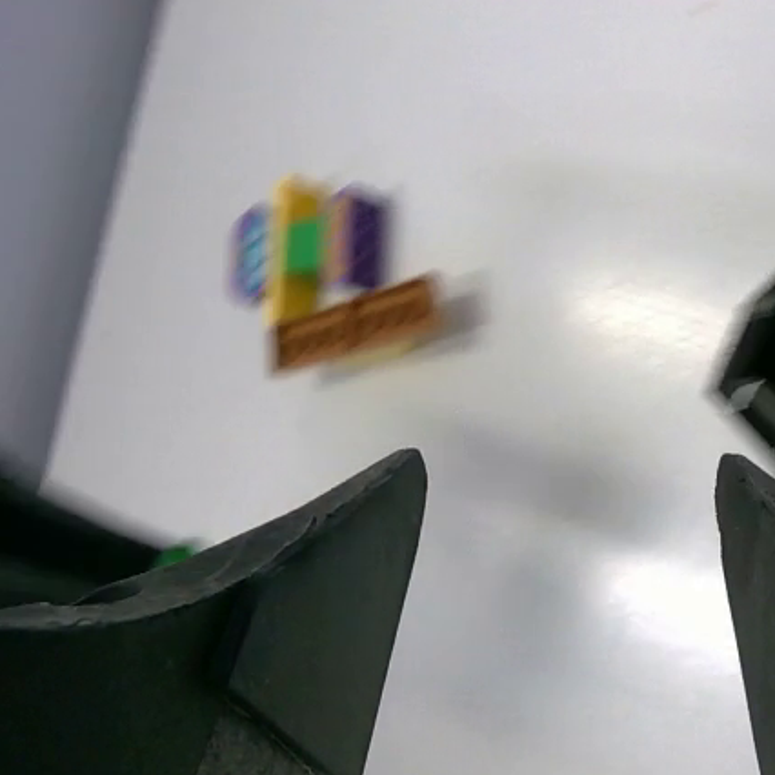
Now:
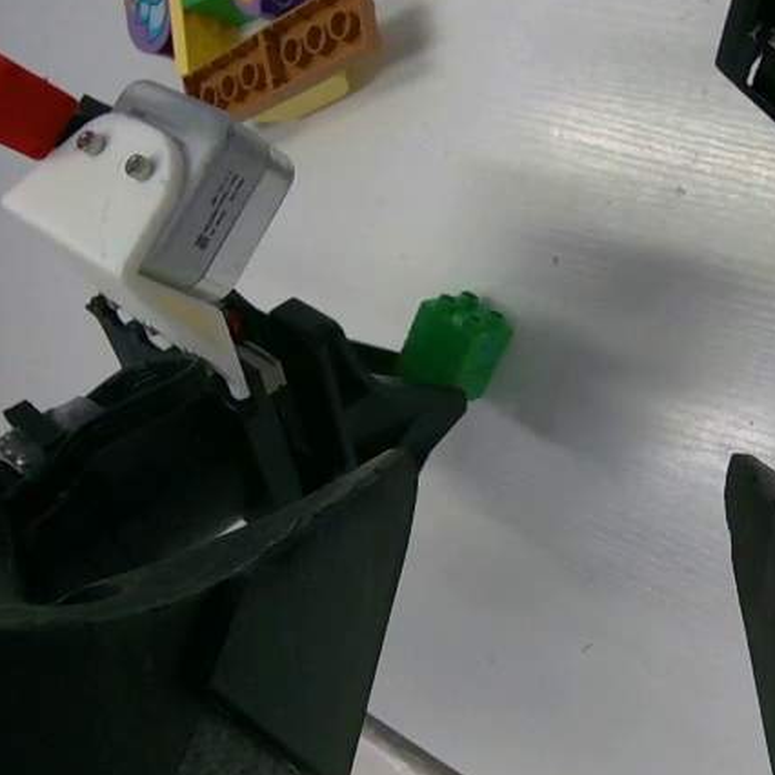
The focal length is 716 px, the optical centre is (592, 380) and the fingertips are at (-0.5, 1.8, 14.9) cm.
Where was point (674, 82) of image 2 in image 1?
[673, 385]
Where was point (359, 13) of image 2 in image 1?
[427, 300]
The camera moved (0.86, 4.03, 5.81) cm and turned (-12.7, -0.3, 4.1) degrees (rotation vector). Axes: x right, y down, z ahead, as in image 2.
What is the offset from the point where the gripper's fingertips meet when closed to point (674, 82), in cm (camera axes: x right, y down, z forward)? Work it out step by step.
Match in image 1: (673, 385)
Lens distortion: small
Without the rotation = (673, 385) rotated by (12.7, 0.3, -4.1) degrees = (673, 218)
Shift in y = 218 - 82 = 136 px
Pixels from centre = 218 - 380 = -162 px
Depth = (focal length * move down - pixels from centre * move ahead) / shift = (716 * 4.03 - (-162) * 5.81) / 136 = (2885.48 - (-941.22)) / 136 = 3826.7 / 136 = 28.1 cm
Right of the camera = (x - centre x) * depth / focal length = (674 - 592) * 28.1 / 716 = 3.2 cm
Down from the camera = (y - centre y) * depth / focal length = (82 - 380) * 28.1 / 716 = -11.7 cm
From the fingertips = (right, down, depth) - fingertips = (3.2, -11.7, 28.1) - (-0.5, 1.8, 14.9) = (3.7, -13.5, 13.2) cm
Between the fingers? no
